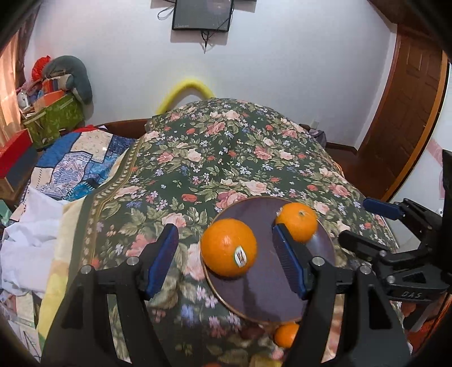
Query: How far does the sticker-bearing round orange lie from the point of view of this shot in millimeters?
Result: 165 mm.
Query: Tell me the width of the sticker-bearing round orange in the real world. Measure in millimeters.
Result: 61 mm.
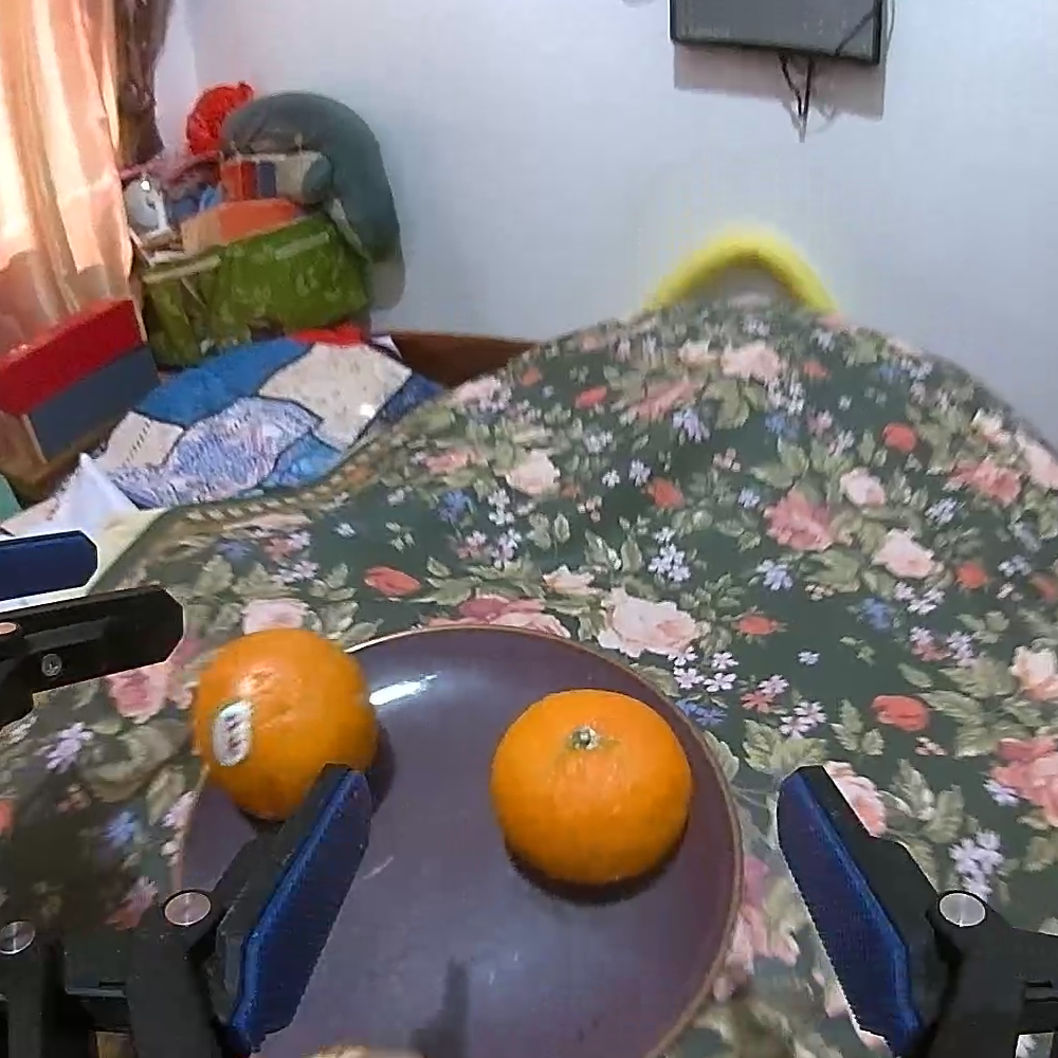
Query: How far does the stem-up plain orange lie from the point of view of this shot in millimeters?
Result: 183 mm.
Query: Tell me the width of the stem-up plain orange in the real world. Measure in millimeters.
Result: 63 mm.
